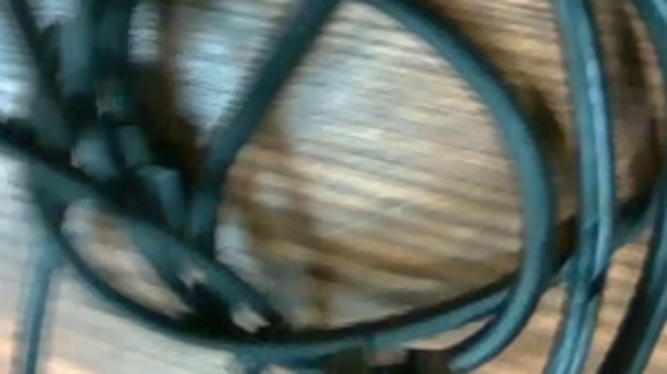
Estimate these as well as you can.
1. depth from camera for the spot at (x=230, y=60)
A rough figure will do. Tell me briefly.
The z-distance from the camera to the spot at (x=230, y=60) is 6 inches.
2. depth from camera for the spot at (x=555, y=30)
A rough figure will do. Tell me briefly.
The z-distance from the camera to the spot at (x=555, y=30) is 4 inches.
3. depth from camera for the spot at (x=217, y=326)
A rough figure will do. Tell me briefly.
The z-distance from the camera to the spot at (x=217, y=326) is 7 inches.
4. depth from camera for the spot at (x=377, y=266)
A rough figure will do. Tell me briefly.
The z-distance from the camera to the spot at (x=377, y=266) is 6 inches.
5. depth from camera for the spot at (x=198, y=257)
A rough figure will do. Tell me briefly.
The z-distance from the camera to the spot at (x=198, y=257) is 6 inches.
6. depth from camera for the spot at (x=651, y=119)
A rough figure will do. Tell me briefly.
The z-distance from the camera to the spot at (x=651, y=119) is 5 inches.
7. Camera distance of the spot at (x=168, y=8)? A rough figure will do. Tell me briefly.
The range from the camera to the spot at (x=168, y=8) is 5 inches.
